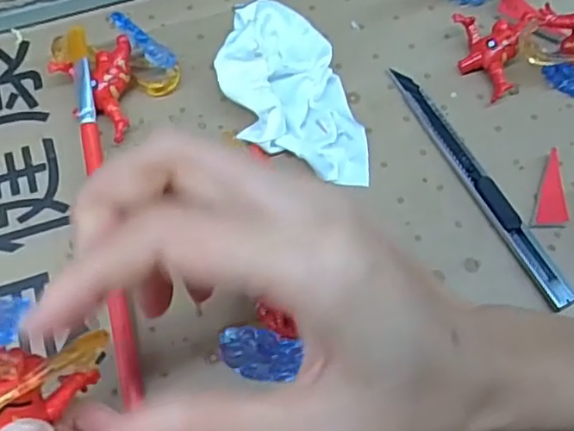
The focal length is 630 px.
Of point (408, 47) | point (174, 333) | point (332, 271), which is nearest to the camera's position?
point (332, 271)

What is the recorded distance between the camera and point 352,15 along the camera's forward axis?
33.1cm

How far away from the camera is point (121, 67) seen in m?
0.299

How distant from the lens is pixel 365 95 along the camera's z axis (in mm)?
310

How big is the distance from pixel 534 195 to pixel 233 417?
18.8 centimetres

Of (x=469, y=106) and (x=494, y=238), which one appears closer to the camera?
(x=494, y=238)

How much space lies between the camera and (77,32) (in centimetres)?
30.0

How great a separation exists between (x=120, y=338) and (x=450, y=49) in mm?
213

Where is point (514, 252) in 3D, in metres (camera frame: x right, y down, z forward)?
(0.100, 0.017, 0.269)

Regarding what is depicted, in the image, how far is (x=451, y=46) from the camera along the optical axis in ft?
1.054

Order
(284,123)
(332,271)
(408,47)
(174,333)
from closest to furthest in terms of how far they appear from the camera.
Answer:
(332,271) → (174,333) → (284,123) → (408,47)

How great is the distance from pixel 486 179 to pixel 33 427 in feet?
0.675

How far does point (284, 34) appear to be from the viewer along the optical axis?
0.995ft

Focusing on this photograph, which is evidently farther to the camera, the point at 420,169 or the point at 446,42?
the point at 446,42

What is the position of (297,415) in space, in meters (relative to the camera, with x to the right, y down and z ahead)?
(0.003, 0.050, 0.156)

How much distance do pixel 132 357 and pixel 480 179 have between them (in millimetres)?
168

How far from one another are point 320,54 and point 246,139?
0.054 meters

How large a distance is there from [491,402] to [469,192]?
126mm

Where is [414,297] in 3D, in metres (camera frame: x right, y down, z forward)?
(0.035, 0.022, 0.168)

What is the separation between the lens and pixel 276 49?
0.989 feet

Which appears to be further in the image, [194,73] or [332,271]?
[194,73]

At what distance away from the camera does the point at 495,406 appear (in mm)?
177

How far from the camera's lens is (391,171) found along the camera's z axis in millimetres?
291
